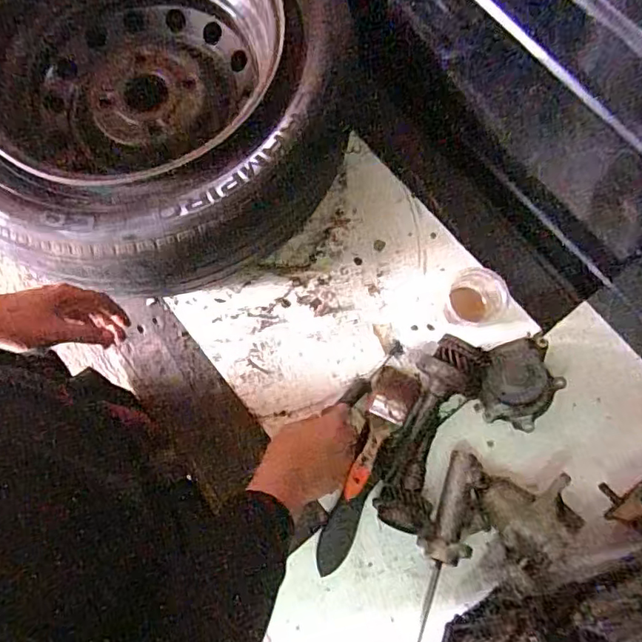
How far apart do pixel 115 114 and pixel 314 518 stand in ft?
1.90

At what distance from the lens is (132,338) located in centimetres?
69.8

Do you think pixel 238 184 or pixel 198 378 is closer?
pixel 238 184

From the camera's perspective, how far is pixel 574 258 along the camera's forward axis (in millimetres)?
722

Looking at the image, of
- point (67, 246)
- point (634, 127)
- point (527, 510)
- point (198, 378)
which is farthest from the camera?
point (198, 378)

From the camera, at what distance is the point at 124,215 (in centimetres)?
55.8

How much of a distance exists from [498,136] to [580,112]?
0.301 ft

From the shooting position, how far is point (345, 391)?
688 mm

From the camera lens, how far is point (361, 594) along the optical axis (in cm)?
63.4

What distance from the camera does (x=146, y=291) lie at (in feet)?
2.07

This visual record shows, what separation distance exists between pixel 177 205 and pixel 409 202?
34.3cm

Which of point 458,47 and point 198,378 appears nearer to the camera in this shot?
point 458,47

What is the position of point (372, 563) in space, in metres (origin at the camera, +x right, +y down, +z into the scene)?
(0.059, 0.285, 0.639)

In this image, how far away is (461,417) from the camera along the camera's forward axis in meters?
0.69

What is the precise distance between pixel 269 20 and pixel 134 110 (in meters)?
0.21

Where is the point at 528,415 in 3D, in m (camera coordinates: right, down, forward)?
(0.246, 0.113, 0.658)

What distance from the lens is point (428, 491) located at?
64.3 centimetres

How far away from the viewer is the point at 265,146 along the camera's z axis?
0.57m

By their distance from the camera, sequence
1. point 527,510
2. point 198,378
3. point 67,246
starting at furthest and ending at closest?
point 198,378, point 527,510, point 67,246

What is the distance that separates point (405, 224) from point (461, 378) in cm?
22.9

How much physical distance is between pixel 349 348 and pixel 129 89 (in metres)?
0.46

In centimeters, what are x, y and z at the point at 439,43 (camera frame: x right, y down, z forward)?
(13.4, -31.6, 61.6)
